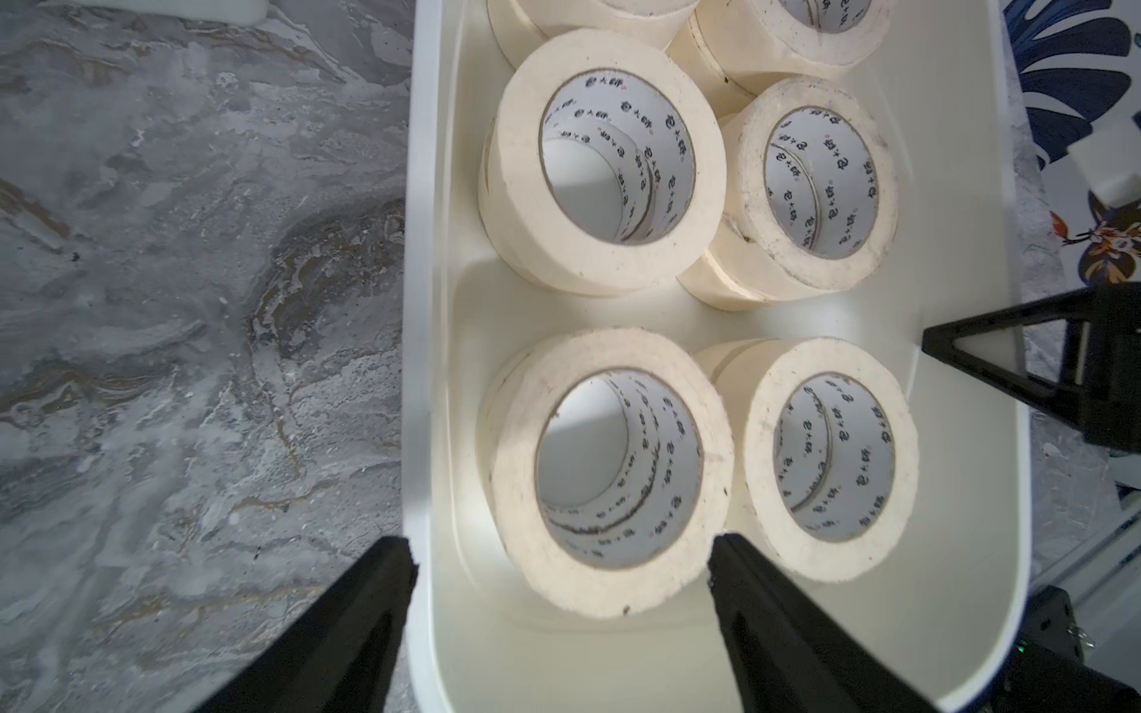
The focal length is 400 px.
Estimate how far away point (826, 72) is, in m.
0.202
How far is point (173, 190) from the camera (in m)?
0.195
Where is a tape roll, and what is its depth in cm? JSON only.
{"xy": [667, 476], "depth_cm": 18.0}
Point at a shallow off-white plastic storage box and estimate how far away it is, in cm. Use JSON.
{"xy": [972, 553], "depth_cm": 24.6}
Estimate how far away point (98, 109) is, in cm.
18.8
